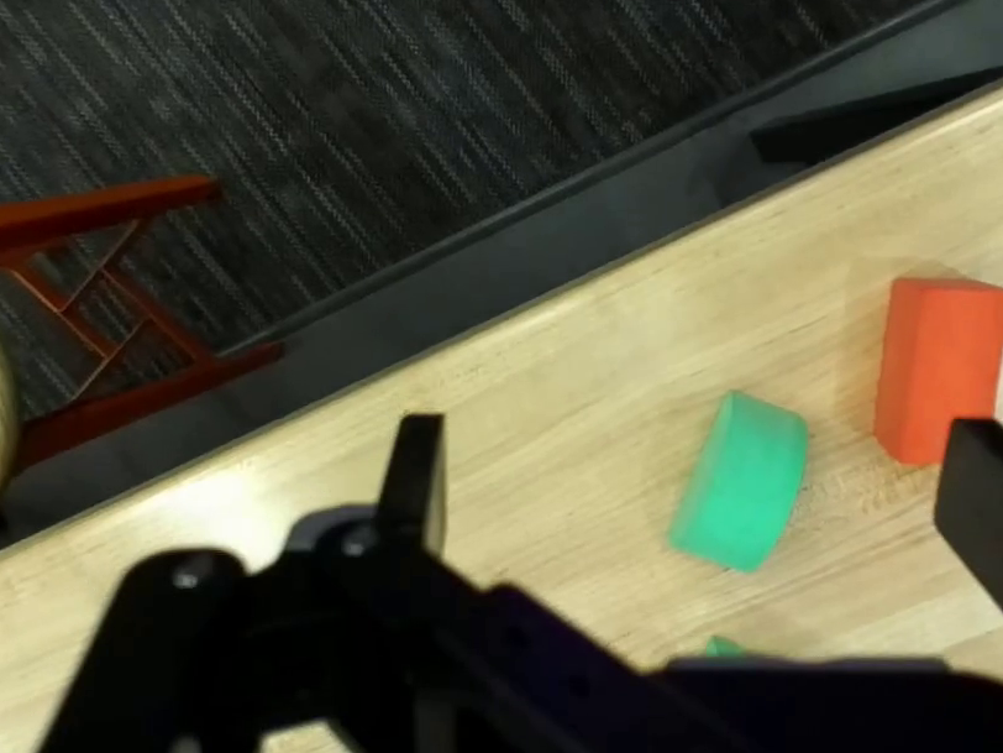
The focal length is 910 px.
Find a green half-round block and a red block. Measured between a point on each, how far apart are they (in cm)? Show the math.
Green half-round block: pixel (734, 512), depth ≈ 39.1 cm
Red block: pixel (949, 314), depth ≈ 37.1 cm
Offset in the image plane ≈ 11.9 cm
Depth offset = 39.1 - 37.1 = 2.0 cm
Distance = √(offset in the image plane² + depth offset²) = √(11.9² + 2.0²) = 12.1 cm
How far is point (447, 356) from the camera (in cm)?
43.0
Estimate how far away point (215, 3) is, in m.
1.378
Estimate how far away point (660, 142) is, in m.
1.357
